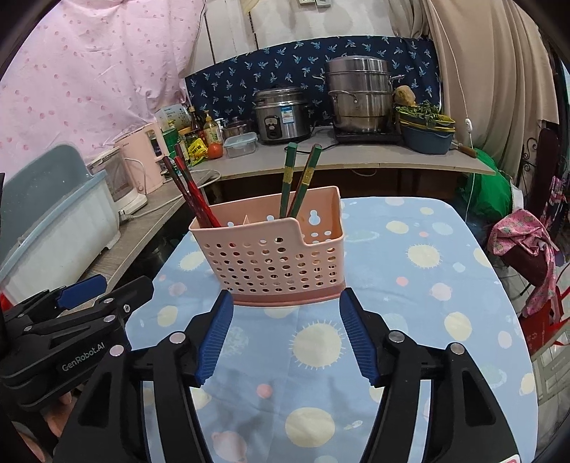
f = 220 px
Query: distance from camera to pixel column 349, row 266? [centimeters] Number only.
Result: 35.1
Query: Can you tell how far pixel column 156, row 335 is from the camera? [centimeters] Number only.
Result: 29.9
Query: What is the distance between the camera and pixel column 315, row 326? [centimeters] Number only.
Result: 27.9
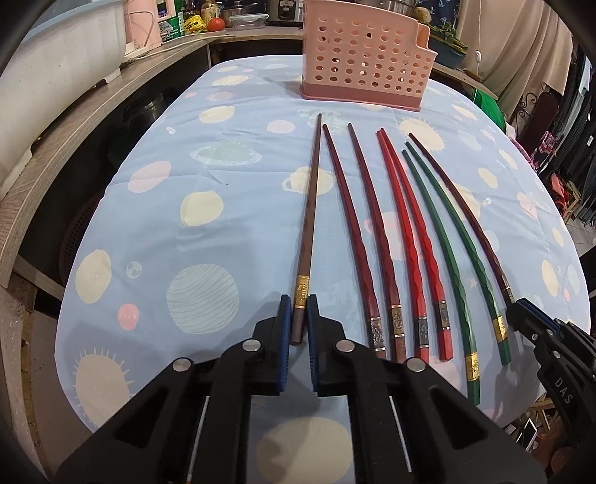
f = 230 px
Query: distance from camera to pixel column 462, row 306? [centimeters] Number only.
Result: 12.6
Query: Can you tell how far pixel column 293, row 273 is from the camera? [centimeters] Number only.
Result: 13.9
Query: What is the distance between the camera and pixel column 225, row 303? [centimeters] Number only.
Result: 12.7
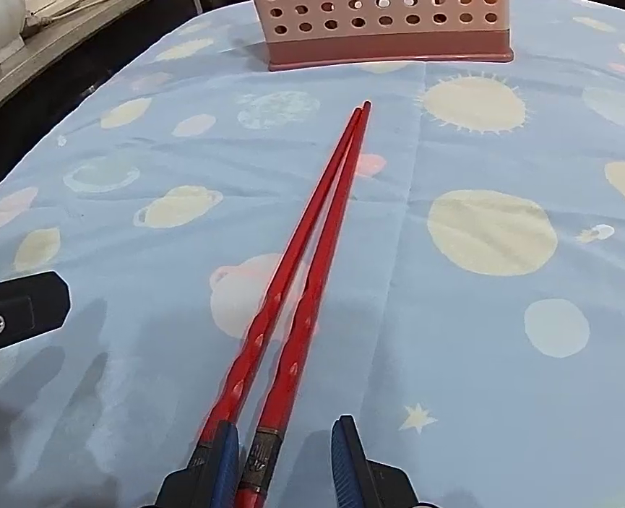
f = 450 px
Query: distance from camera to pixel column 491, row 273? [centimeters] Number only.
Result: 15.7
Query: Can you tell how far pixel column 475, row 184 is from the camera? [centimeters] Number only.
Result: 19.3
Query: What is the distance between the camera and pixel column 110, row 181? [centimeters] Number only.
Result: 25.5
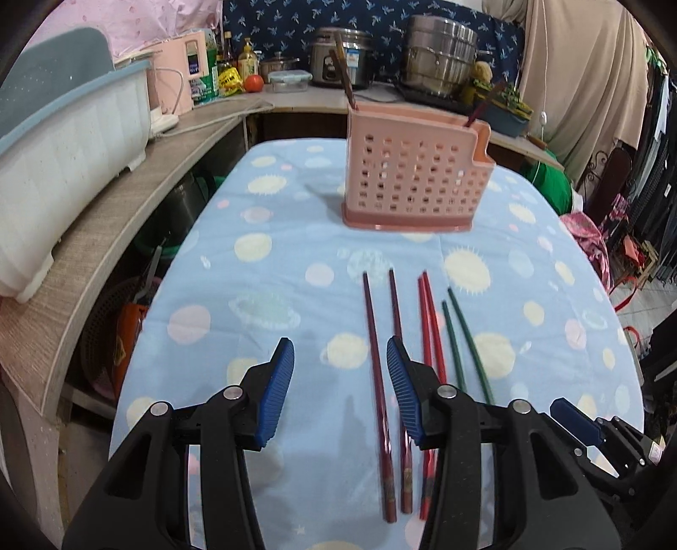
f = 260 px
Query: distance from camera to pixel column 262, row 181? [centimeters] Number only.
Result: 39.3
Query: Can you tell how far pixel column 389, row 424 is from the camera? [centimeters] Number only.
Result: 17.9
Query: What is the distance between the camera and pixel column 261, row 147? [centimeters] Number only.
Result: 49.5
